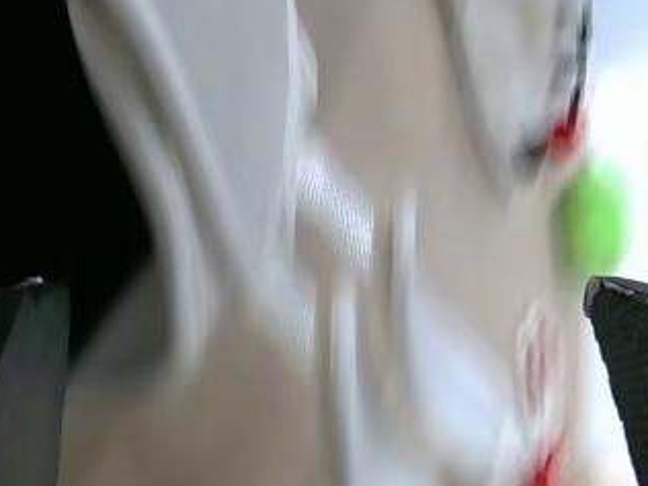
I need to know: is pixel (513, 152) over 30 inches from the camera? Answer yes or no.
no
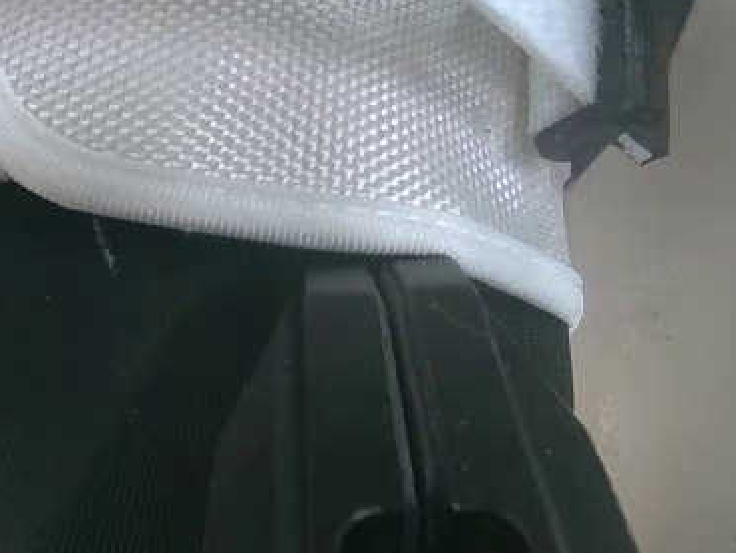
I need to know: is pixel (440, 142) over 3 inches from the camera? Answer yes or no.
yes
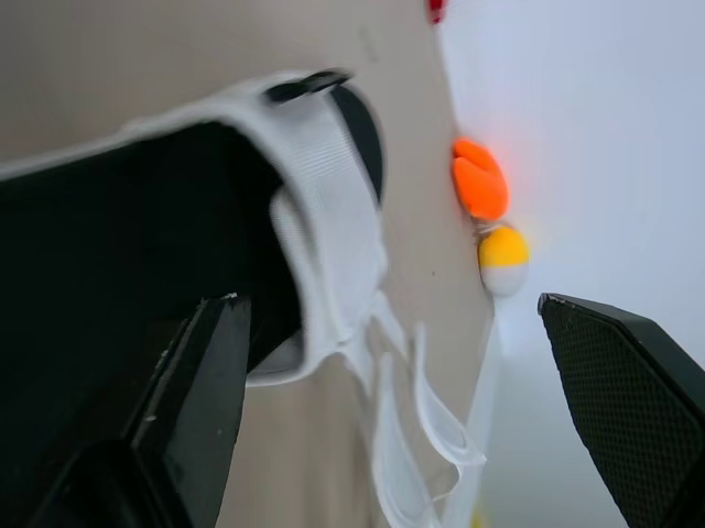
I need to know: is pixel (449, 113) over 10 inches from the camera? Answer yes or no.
yes
